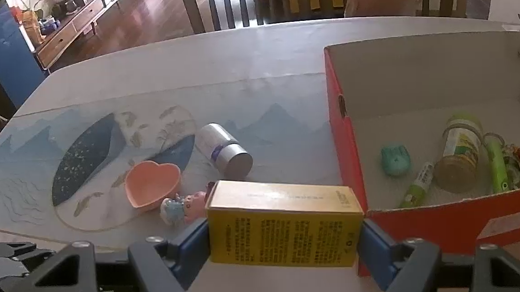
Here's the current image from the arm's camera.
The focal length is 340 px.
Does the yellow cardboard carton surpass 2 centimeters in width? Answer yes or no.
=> yes
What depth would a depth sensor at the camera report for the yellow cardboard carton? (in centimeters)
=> Estimated at 11.8 centimeters.
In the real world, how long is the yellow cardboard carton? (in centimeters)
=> Maybe 5.5 centimeters.
